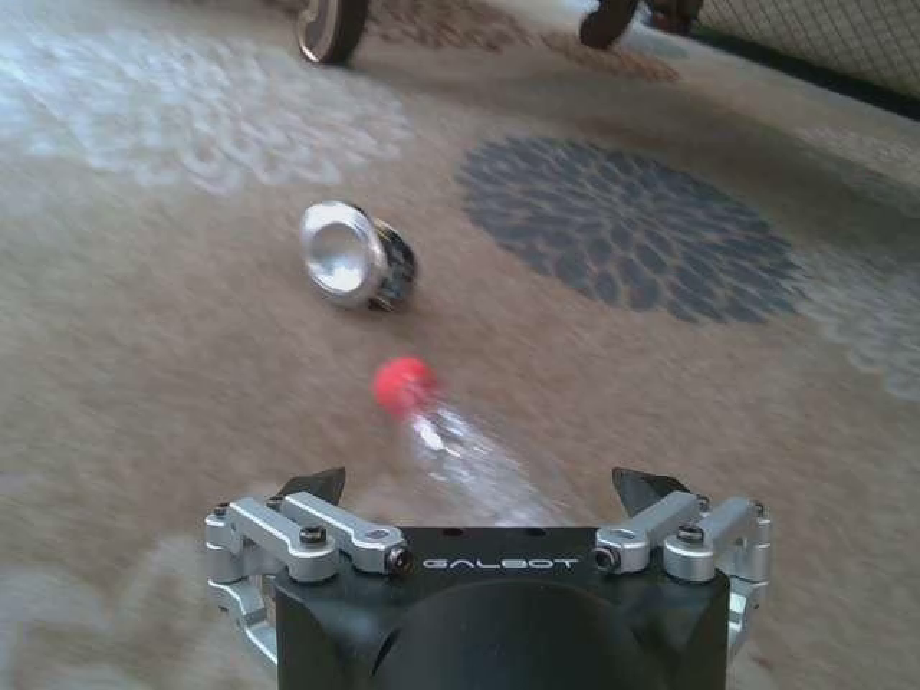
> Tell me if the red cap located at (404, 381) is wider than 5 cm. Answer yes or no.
No.
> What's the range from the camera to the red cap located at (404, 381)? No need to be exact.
29 cm.
